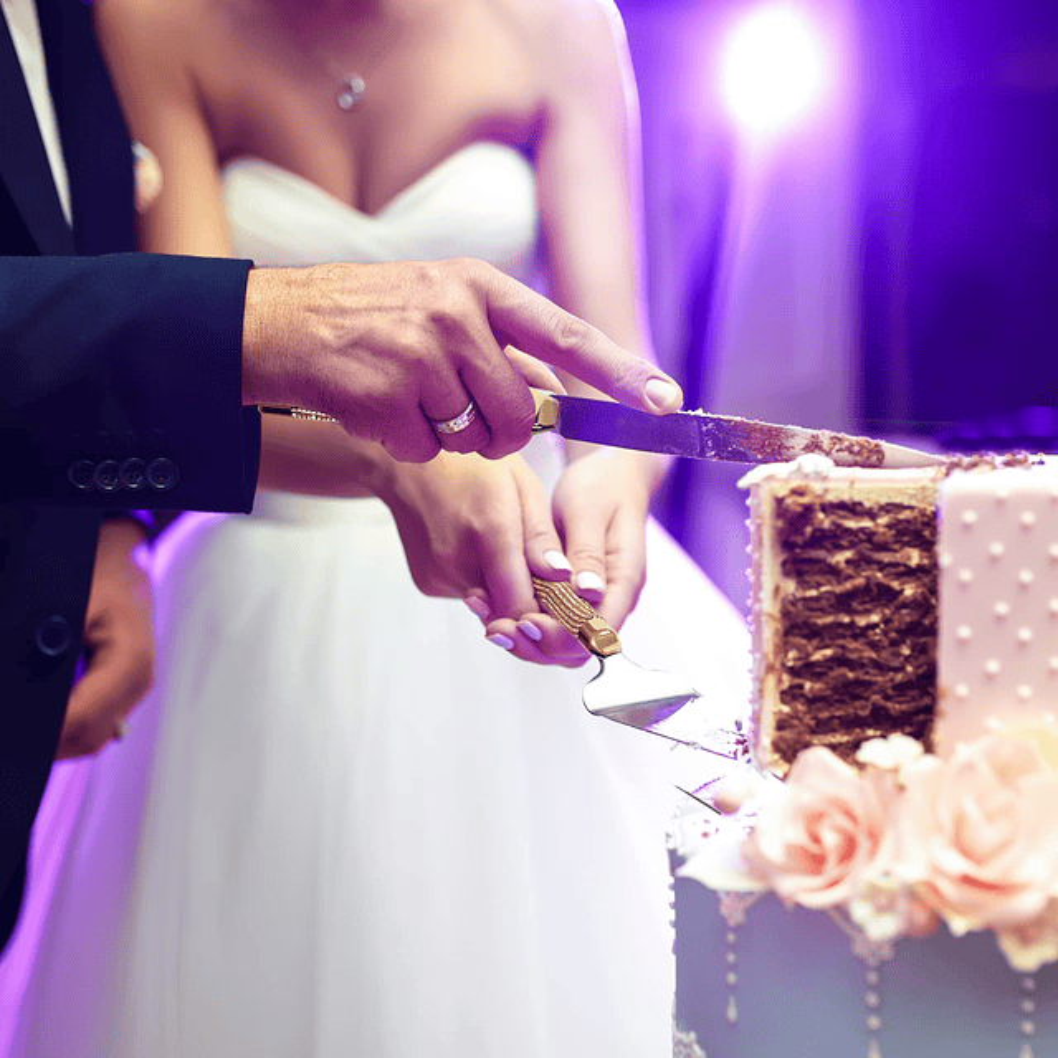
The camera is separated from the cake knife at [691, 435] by 64.8 centimetres.
